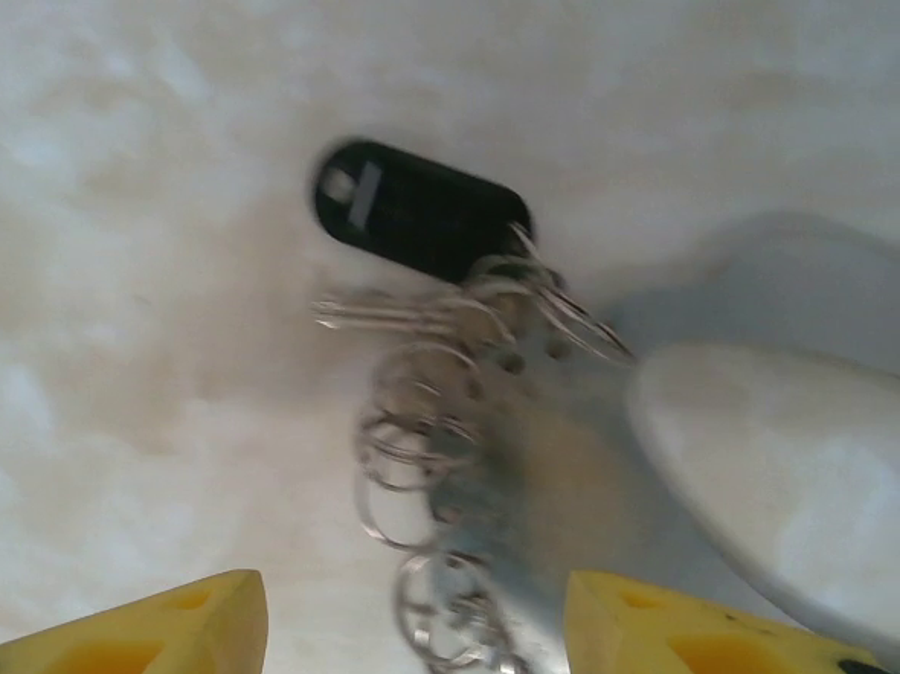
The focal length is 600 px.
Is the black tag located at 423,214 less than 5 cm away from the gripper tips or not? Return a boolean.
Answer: false
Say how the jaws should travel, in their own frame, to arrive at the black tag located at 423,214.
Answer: right: 0.2 cm, up: 4.7 cm, forward: 6.0 cm
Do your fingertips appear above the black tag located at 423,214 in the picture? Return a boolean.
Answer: false
